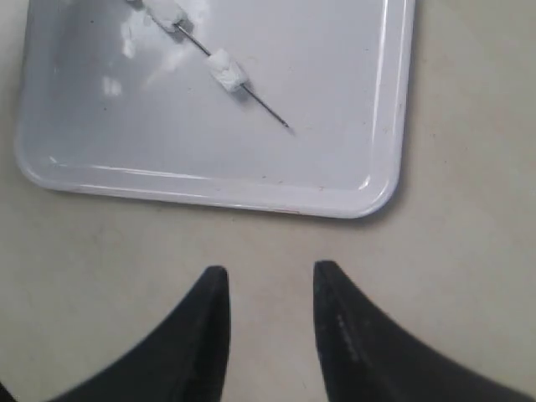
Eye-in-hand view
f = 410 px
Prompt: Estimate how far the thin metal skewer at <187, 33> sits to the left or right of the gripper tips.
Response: left 54 mm

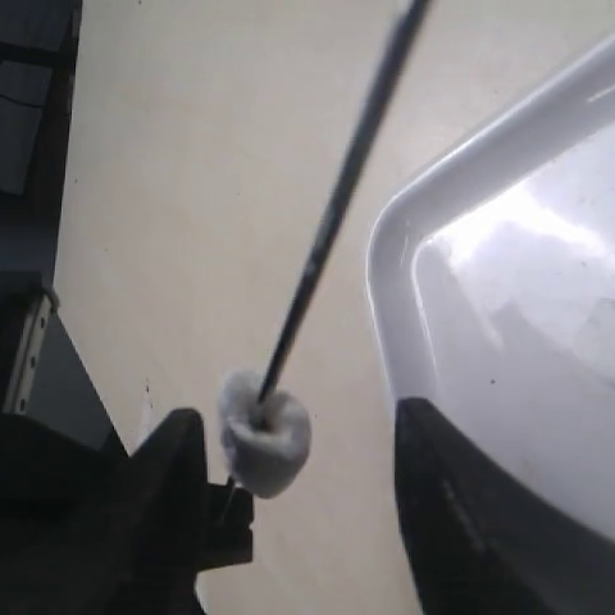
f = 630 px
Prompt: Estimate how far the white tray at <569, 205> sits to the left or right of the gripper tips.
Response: right 77 mm

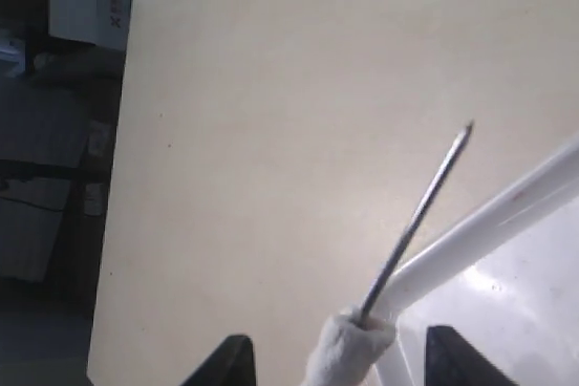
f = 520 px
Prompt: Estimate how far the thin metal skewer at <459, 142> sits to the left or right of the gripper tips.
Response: right 64 mm

